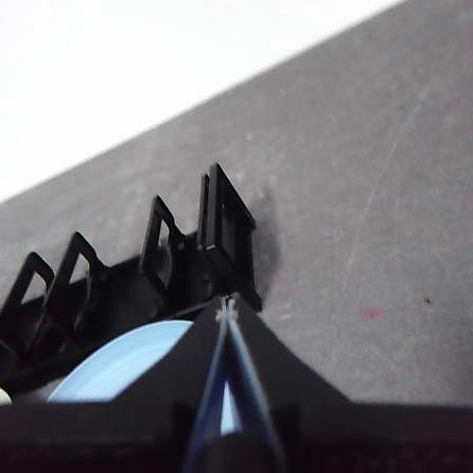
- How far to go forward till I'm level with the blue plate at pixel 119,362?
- roughly 20.5 centimeters
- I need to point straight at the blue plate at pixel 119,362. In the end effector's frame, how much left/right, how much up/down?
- 8.8 centimeters to the left, 17.9 centimeters down
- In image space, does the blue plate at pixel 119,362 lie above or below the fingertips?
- below
